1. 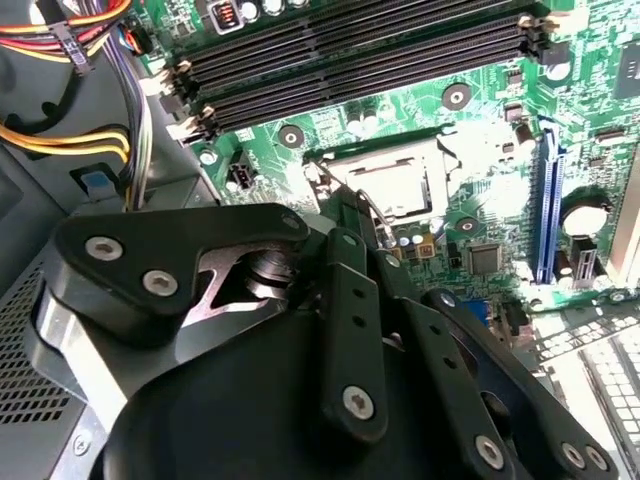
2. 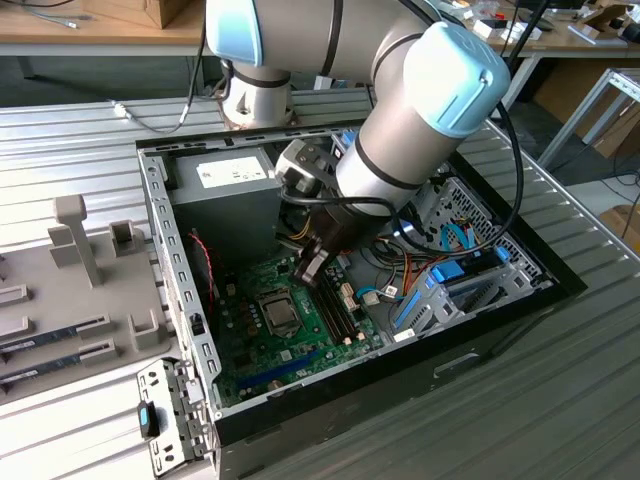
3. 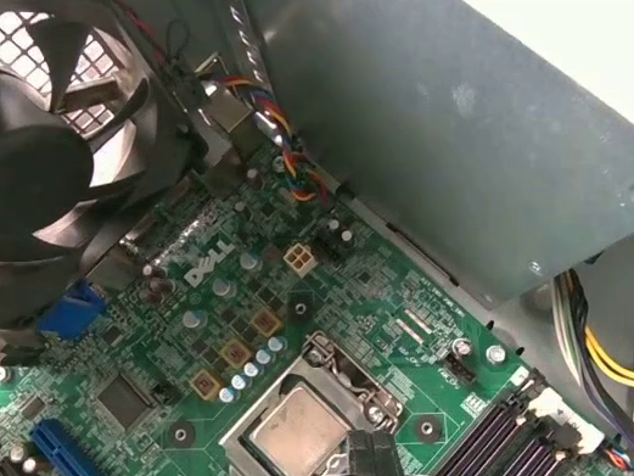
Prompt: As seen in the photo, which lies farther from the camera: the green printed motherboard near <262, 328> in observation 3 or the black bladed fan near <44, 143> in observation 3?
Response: When the green printed motherboard near <262, 328> in observation 3 and the black bladed fan near <44, 143> in observation 3 are compared by camera distance, the farther is the green printed motherboard.

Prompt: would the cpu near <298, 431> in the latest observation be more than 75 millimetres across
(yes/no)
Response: no

